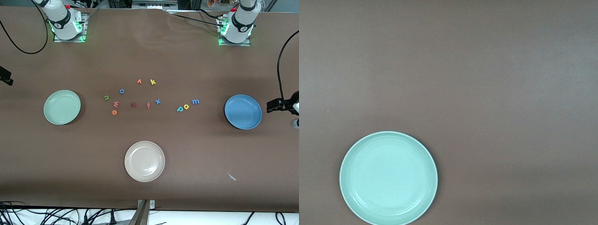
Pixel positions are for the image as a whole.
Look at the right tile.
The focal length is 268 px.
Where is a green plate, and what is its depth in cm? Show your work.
Position in the image: (388, 179)
Opposite edges: (339, 179), (438, 179)
Size in the image = 438 − 339 = 99 px
Real size ≈ 20.1 cm
Distance = focal length × real size ÷ size in the image = 268 × 20.1 ÷ 99 = 54.4 cm
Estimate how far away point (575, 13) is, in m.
0.514
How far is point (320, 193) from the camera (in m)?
0.573
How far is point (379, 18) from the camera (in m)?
0.525
